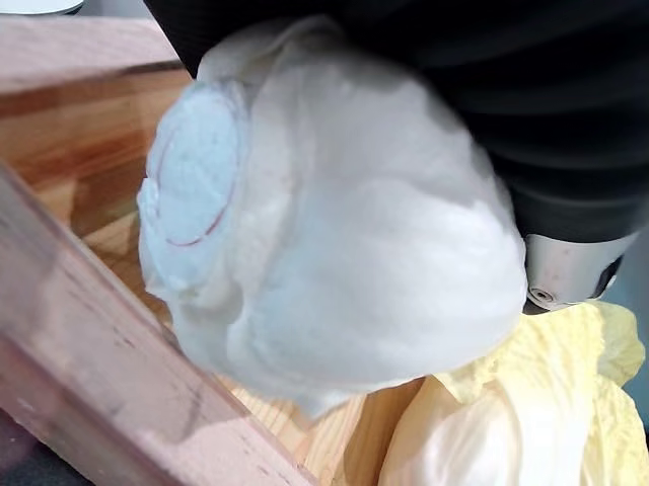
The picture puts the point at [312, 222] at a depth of 2.6 inches.
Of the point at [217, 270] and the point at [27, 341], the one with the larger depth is the point at [27, 341].
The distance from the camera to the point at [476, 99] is 2.3 inches.
